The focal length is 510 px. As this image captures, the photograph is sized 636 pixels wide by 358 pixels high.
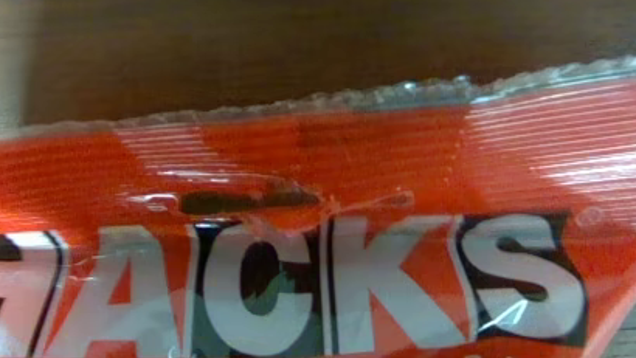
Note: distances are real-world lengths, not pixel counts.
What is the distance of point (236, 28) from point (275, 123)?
16mm

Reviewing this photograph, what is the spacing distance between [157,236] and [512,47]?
62mm

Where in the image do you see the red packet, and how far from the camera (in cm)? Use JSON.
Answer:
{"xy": [292, 296], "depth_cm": 6.9}

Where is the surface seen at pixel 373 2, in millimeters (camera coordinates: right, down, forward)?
(8, -26, 78)

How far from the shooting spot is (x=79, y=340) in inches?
2.63

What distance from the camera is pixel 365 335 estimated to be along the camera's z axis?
67 millimetres

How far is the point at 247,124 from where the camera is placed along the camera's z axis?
8.1cm

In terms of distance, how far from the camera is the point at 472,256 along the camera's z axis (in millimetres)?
73

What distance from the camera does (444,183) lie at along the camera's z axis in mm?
80

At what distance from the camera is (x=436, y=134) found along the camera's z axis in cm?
8.0

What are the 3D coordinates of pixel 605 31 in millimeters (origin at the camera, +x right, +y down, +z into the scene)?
(43, -22, 80)

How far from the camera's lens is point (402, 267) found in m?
0.07

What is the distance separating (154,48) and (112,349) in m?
0.05

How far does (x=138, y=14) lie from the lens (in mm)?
78
